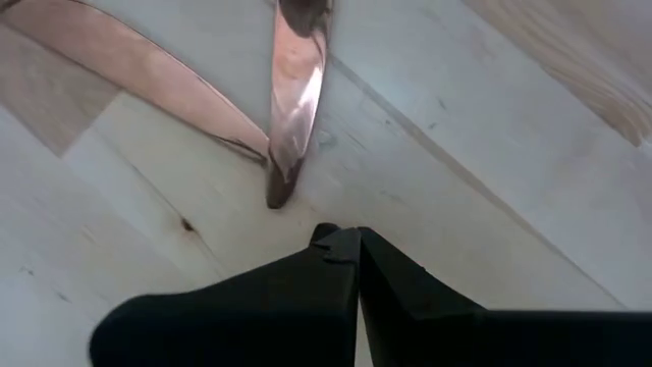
Question: I'm wondering how far the spot at (55, 282) is from the spot at (83, 132). Report lengths in mm.
Answer: 53 millimetres.

Question: Work out how far the spot at (387, 107) is from the camera's viewpoint. Report lengths in mm.
Answer: 113 millimetres.

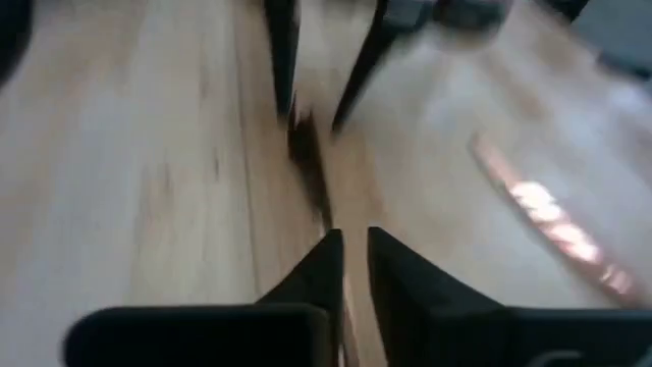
Question: I'm wondering how far the spot at (88, 269) is from the spot at (251, 38). Report lengths in mm.
Answer: 192 millimetres.

Question: Work out how far the spot at (111, 211) is from the camera's viewpoint. Report lengths in mm.
Answer: 145 millimetres.

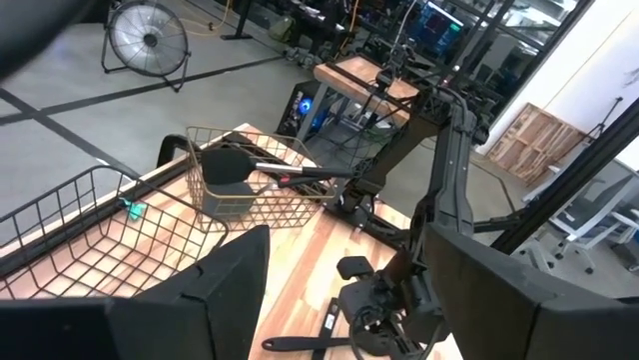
Question: I'm wondering how far the spot at (590, 212) is from the spot at (319, 290). Report lengths in mm.
Answer: 3082 millimetres.

Question: Work out how far the spot at (597, 169) is from the camera's viewpoint. Report lengths in mm.
Answer: 624 millimetres.

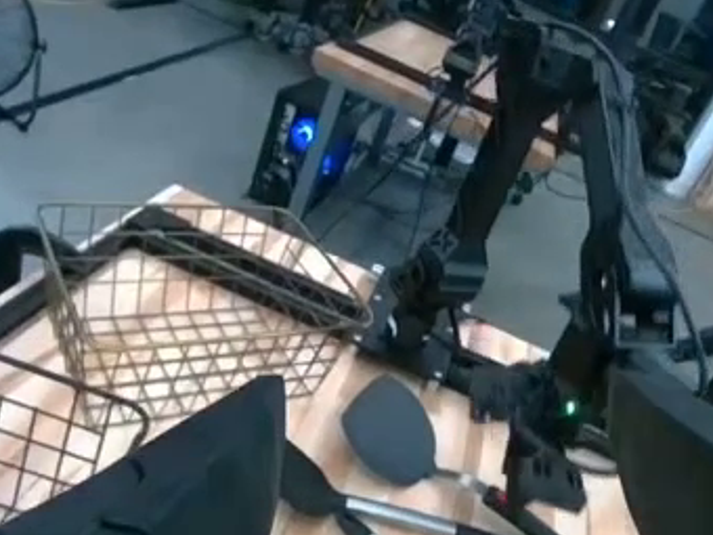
Question: I'm wondering how far the spot at (474, 229) is from the spot at (254, 439). Report lengths in mm.
Answer: 693 millimetres.

Question: Work out how far the spot at (118, 317) is from the camera's viewpoint. Report lengths in mm.
Answer: 757 millimetres.

